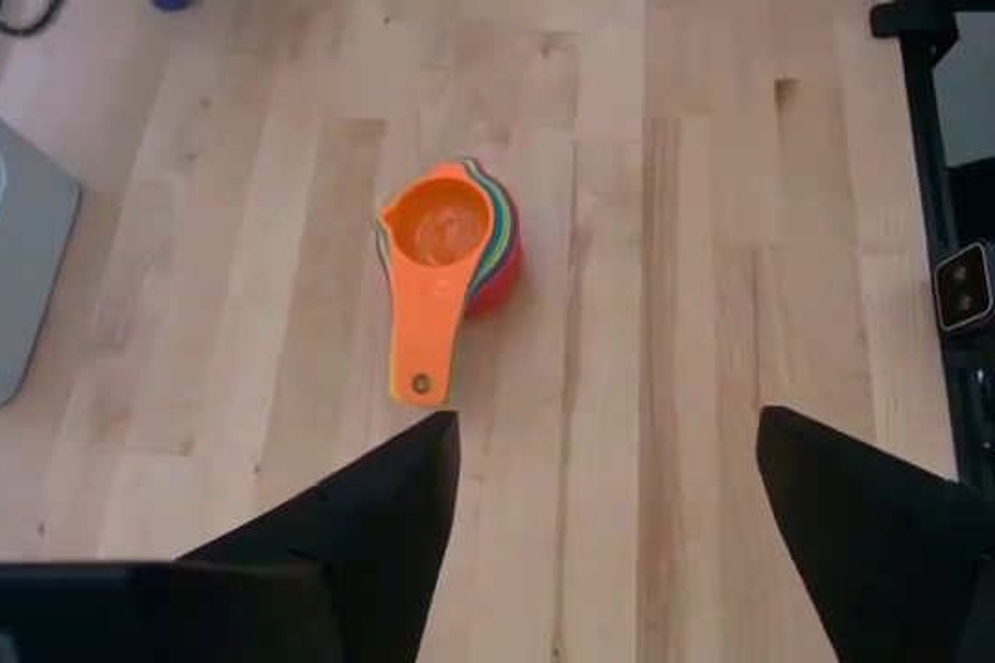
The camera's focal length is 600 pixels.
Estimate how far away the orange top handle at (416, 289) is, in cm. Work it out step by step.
Real size ≈ 13.4 cm
Edge pixels: (390, 388), (451, 162)
Apparent size = √((451 − 390)² + (388 − 162)²) = 234 px
Depth = focal length × real size ÷ apparent size = 600 × 13.4 ÷ 234 = 34.4 cm
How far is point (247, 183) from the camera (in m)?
0.431
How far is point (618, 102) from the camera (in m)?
0.431
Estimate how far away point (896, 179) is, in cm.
40.0
